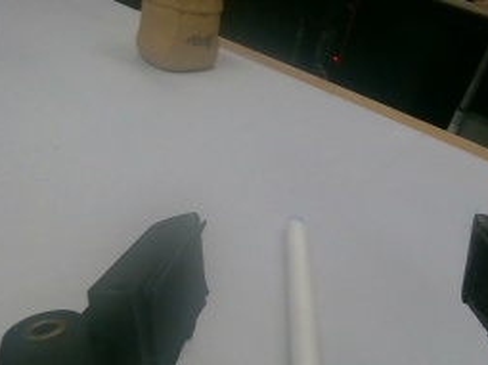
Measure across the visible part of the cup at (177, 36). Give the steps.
Actual span ≈ 8.1 cm
Edge pixels: (136, 36), (217, 36)
Span in the image = 217 - 136 = 81 px
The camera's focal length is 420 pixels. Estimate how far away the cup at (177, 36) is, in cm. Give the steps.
Distance = focal length * actual span / span in the image = 420 * 8.1 / 81 = 42.0 cm
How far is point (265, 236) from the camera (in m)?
0.249
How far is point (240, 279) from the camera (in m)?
0.215
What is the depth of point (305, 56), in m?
1.907
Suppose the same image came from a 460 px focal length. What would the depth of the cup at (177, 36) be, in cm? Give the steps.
Distance = focal length * actual span / span in the image = 460 * 8.1 / 81 = 46.0 cm
